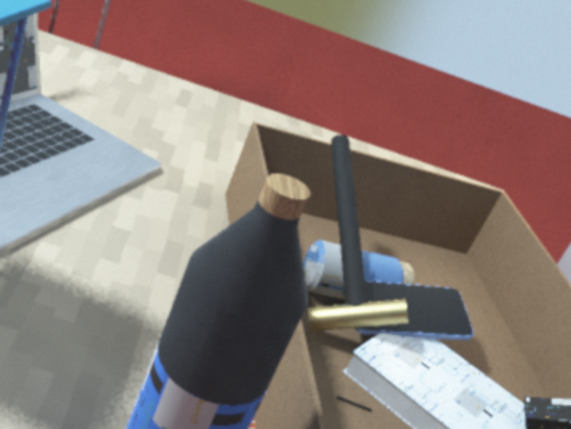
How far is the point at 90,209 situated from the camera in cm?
97.6

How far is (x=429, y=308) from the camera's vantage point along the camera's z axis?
0.963m

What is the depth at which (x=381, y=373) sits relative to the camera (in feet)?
2.799

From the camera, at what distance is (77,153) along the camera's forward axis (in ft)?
3.459

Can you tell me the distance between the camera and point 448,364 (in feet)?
3.001

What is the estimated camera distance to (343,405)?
83.4 centimetres

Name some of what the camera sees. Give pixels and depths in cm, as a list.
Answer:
- book (442,399): 85.5 cm
- box (562,420): 82.8 cm

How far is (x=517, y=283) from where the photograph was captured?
110.0 centimetres
